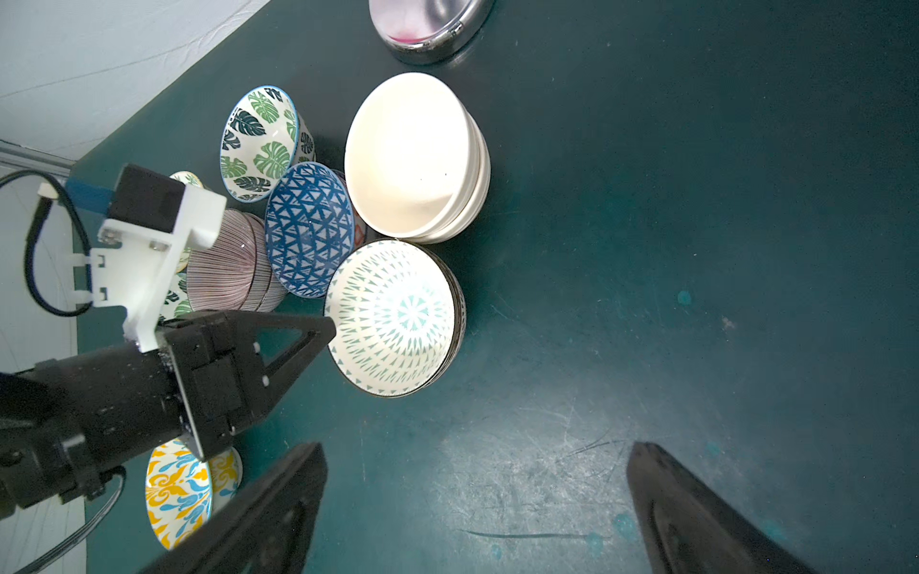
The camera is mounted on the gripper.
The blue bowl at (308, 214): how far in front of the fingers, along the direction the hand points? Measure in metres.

0.274 m.

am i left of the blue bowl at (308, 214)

No.

